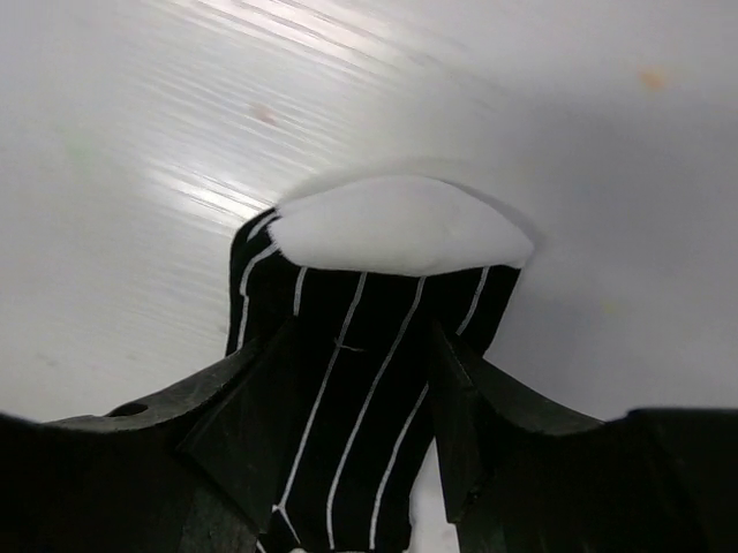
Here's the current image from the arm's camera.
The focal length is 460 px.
depth of point 415,204
a) 136.2 centimeters
b) 29.3 centimeters
c) 13.6 centimeters
d) 63.2 centimeters
-> c
depth of point 645,177
a) 1.4 centimeters
b) 12.7 centimeters
c) 6.1 centimeters
d) 2.9 centimeters
-> b
depth of point 197,441
a) 2.9 centimeters
b) 4.4 centimeters
c) 6.7 centimeters
d) 10.3 centimeters
-> c
depth of point 449,489
a) 6.4 centimeters
b) 10.1 centimeters
-> b
depth of point 664,67
a) 21.8 centimeters
b) 11.7 centimeters
-> b
depth of point 228,199
a) 37.1 centimeters
b) 23.0 centimeters
c) 14.3 centimeters
d) 8.9 centimeters
-> c
Checking: how far is point 300,23 from my camera right now?
a) 26.0 centimeters
b) 5.8 centimeters
c) 12.3 centimeters
-> c
What's the 3D distance point 664,67 to point 415,204?
a) 3.4 centimeters
b) 16.0 centimeters
c) 34.5 centimeters
d) 7.4 centimeters
-> d
